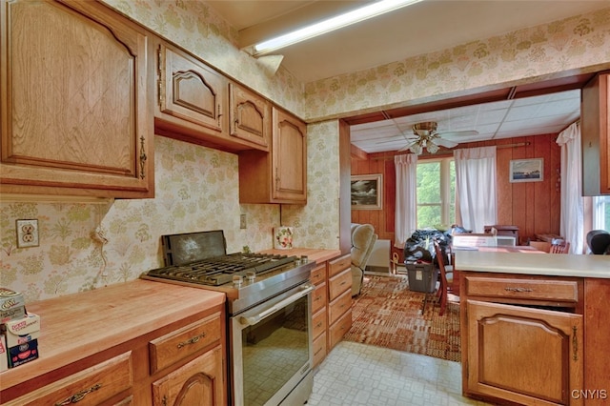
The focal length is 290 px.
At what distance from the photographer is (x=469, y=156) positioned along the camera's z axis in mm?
5047

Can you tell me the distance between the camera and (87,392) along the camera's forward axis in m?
0.86

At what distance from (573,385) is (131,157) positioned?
264 cm

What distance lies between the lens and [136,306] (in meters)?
1.17

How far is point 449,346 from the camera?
8.51 ft

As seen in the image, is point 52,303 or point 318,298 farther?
point 318,298

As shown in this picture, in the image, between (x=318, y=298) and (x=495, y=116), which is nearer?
(x=318, y=298)

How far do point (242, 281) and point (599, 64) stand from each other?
2485mm

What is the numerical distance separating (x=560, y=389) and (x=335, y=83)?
8.72ft

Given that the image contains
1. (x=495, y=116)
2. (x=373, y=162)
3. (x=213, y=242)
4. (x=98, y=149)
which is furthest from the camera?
(x=373, y=162)

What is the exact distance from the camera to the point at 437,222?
5.49 meters

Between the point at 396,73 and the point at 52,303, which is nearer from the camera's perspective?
the point at 52,303

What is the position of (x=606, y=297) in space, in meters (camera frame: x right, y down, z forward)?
(1.69, 0.53, 1.62)

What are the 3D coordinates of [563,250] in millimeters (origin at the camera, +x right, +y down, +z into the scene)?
(3161, 576, 3521)

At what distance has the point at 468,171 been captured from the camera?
506 centimetres

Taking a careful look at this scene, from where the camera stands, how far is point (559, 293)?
1684 mm

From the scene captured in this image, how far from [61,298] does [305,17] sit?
1.90m

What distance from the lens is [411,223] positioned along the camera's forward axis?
5.49 metres

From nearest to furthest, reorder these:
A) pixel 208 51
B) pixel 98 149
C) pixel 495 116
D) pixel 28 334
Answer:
pixel 28 334, pixel 98 149, pixel 208 51, pixel 495 116

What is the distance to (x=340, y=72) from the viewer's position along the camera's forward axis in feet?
8.35

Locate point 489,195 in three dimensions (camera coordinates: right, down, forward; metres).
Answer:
(3.16, -0.12, 4.94)

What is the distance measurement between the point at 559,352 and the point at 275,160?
2190 mm

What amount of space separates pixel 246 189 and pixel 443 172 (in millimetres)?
4393
